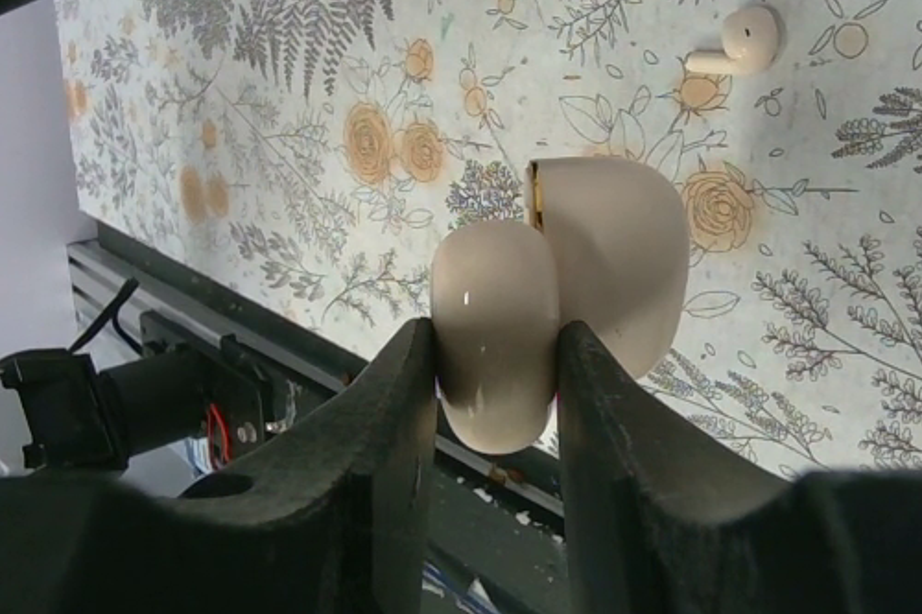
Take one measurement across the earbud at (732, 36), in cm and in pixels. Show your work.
Physical size ≈ 1.7 cm
Edges: (732, 15), (732, 74)
Size in the image = 74 − 15 = 59 px
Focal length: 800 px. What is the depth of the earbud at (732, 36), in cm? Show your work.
Distance = focal length × physical size ÷ size in the image = 800 × 1.7 ÷ 59 = 23.1 cm
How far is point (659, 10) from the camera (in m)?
0.254
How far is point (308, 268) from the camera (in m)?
0.443
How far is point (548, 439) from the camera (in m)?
0.327
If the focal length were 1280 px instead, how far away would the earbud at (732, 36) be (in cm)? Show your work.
Distance = focal length × physical size ÷ size in the image = 1280 × 1.7 ÷ 59 = 36.9 cm
